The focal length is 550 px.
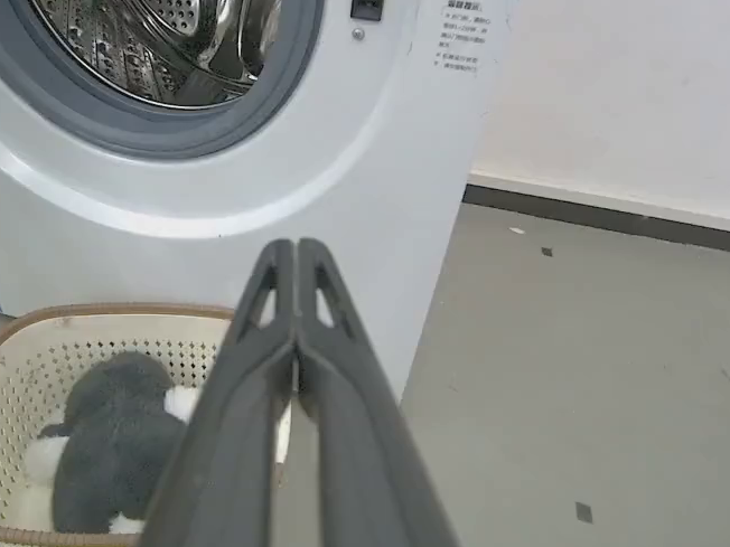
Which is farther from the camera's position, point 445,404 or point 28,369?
point 445,404

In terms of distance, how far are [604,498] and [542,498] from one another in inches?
2.77

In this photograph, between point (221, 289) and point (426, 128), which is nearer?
point (426, 128)

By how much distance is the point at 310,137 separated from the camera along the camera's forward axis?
0.45 m

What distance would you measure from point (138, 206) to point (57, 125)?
0.11m

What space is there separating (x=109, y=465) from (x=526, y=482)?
0.45 m

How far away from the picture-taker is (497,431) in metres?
0.70

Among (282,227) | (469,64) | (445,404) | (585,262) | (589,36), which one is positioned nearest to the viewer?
(469,64)

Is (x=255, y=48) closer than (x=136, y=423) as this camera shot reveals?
No

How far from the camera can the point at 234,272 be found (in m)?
0.54

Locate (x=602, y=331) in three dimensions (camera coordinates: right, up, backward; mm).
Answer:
(338, -82, -849)

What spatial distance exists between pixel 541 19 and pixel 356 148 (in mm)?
535

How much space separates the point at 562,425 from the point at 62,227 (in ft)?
2.06

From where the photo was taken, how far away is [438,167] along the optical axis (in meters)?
0.43

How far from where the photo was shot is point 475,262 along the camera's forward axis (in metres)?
0.93

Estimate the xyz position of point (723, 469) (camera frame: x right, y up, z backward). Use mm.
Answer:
(414, -226, -707)

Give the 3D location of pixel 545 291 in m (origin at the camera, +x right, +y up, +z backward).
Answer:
(0.275, -0.026, -0.898)

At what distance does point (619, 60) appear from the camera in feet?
2.75

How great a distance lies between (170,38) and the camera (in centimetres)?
77.6

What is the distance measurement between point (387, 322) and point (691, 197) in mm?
678

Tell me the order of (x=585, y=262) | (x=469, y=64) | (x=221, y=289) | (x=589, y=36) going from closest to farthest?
(x=469, y=64) → (x=221, y=289) → (x=589, y=36) → (x=585, y=262)

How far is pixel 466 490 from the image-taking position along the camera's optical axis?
0.64 metres

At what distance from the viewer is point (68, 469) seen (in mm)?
462
